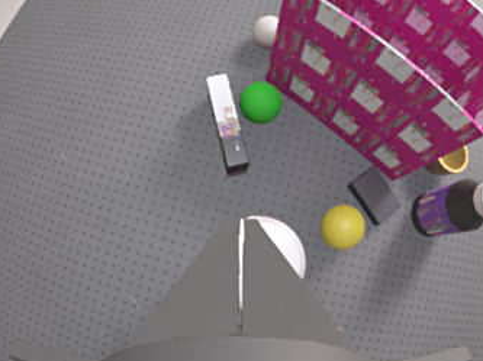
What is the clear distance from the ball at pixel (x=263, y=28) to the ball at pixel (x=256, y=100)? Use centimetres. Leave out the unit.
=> 5.4
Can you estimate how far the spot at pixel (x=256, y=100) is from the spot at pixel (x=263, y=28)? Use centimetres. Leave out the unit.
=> 9.5
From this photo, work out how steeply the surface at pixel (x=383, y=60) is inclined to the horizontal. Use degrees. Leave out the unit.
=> 90
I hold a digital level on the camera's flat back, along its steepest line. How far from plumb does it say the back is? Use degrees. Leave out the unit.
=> 77
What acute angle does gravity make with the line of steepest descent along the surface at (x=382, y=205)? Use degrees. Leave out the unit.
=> 90
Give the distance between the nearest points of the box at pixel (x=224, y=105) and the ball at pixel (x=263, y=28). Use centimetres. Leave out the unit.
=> 6.6
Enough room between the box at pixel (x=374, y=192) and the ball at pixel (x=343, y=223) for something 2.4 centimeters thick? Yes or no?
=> no
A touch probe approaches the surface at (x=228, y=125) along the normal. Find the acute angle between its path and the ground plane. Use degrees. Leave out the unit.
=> 90
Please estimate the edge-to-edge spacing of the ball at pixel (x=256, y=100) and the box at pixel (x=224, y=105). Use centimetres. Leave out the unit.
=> 0.8
